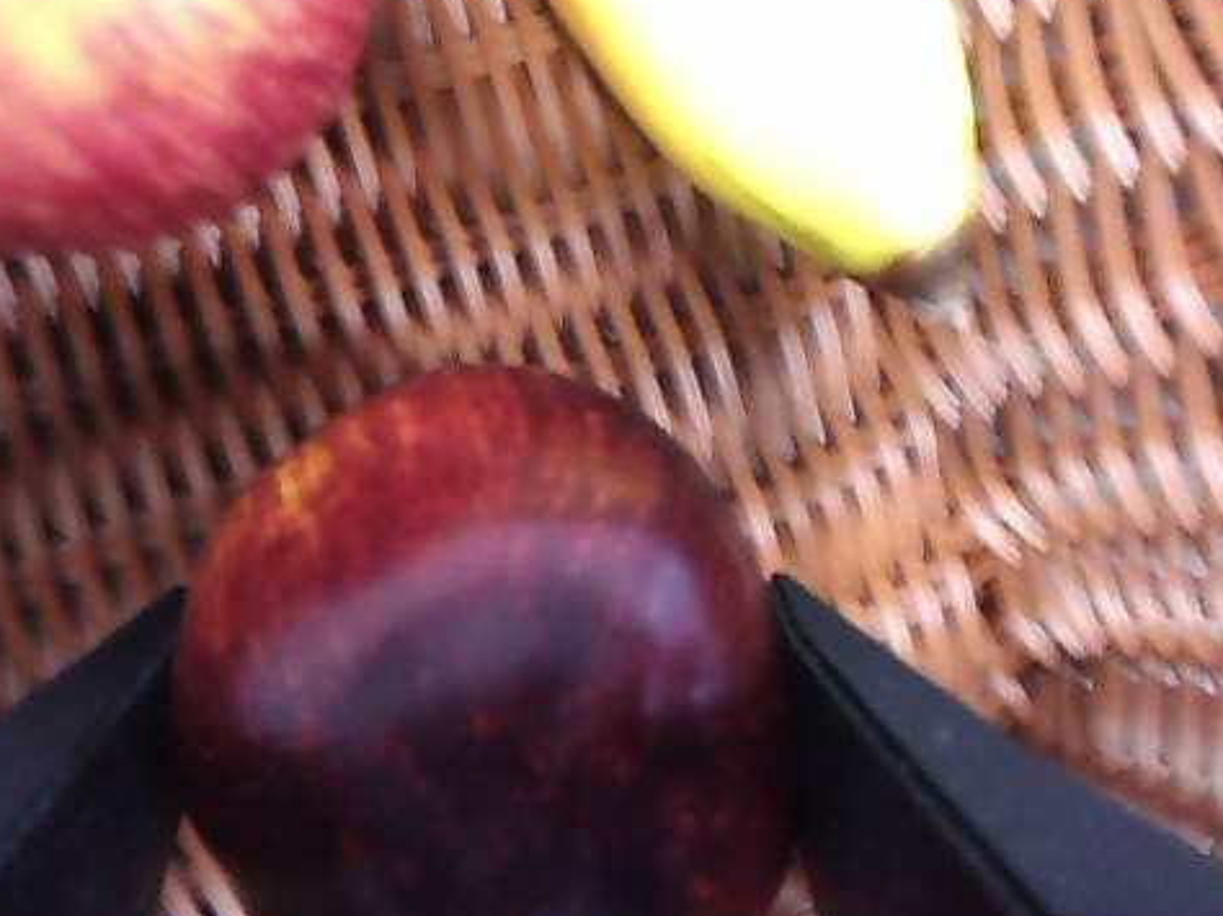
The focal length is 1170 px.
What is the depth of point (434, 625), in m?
0.092
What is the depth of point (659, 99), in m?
0.125
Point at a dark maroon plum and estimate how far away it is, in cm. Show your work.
Location: (481, 718)
Edge pixels: (176, 659), (775, 659)
Size in the image = 775 - 176 = 599 px
Physical size ≈ 5.1 cm
Distance = focal length * physical size / size in the image = 1170 * 5.1 / 599 = 10.0 cm
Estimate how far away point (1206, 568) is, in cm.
13.5
